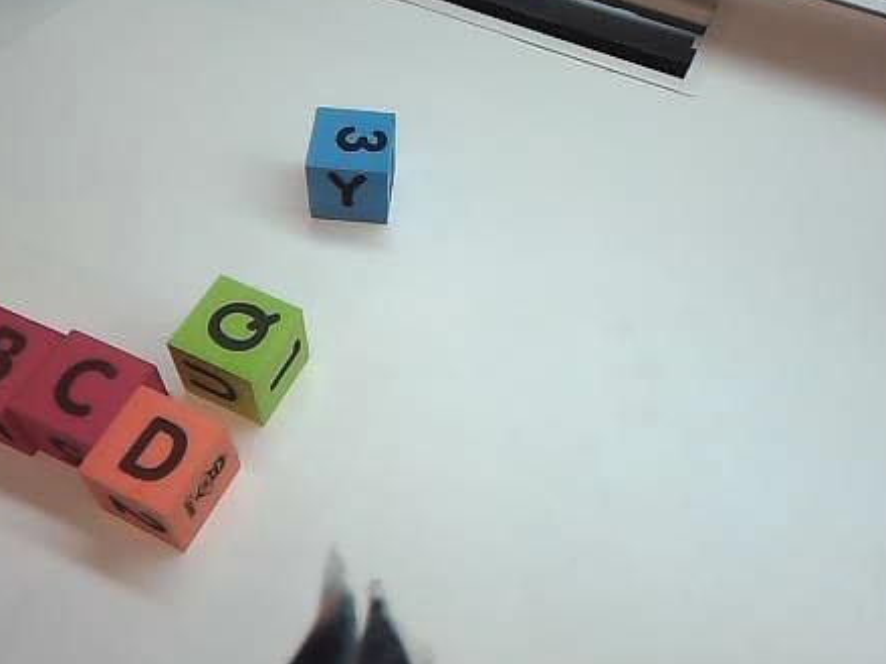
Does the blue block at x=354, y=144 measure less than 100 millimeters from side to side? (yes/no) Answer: yes
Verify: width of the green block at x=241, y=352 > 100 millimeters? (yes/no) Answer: no
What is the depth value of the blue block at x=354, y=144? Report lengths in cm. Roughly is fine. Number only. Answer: 56
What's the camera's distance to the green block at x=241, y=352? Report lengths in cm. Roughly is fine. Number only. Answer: 47
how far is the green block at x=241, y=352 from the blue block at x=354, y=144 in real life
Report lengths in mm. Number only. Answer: 157
